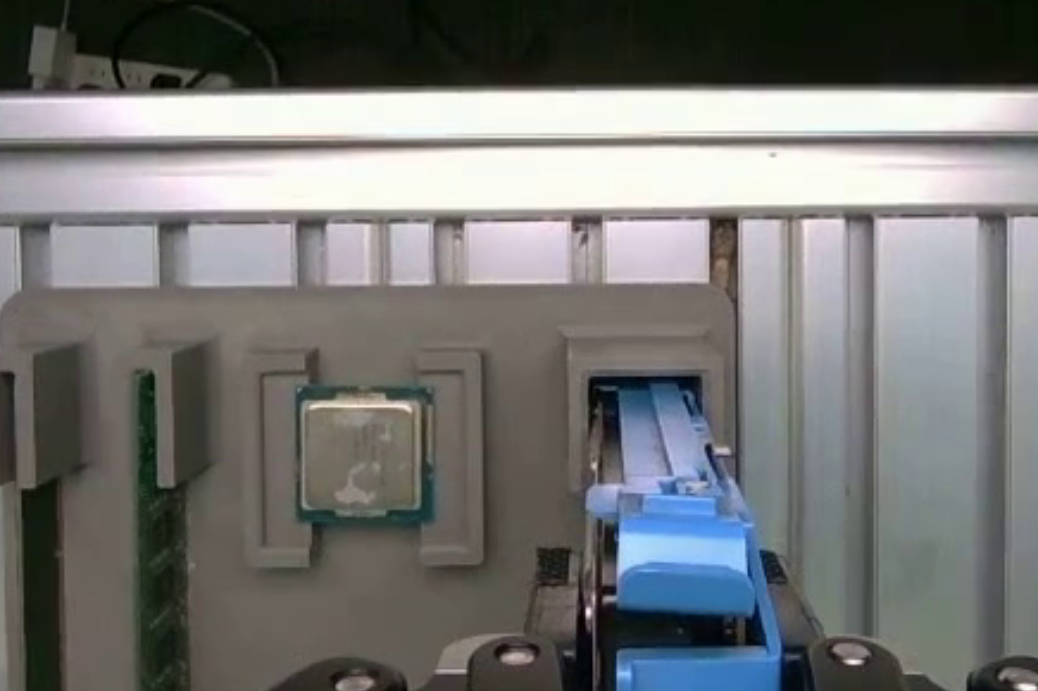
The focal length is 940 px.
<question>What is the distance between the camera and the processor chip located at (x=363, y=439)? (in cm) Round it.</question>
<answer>25</answer>
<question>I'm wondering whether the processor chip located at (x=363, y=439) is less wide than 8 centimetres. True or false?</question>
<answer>true</answer>
